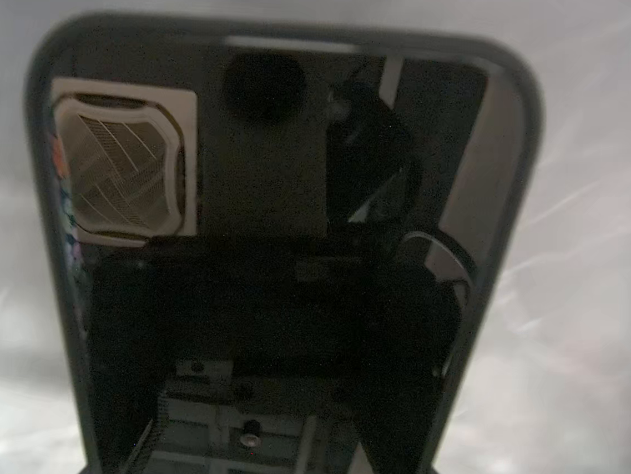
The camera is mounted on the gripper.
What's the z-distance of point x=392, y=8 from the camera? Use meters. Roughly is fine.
0.10 meters
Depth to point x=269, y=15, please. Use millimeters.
90 millimeters
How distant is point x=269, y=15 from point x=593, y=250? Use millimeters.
114 millimeters
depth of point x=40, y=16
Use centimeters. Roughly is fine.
8 centimeters
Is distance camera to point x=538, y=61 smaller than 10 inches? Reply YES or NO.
YES
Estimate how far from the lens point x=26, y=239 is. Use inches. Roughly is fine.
3 inches
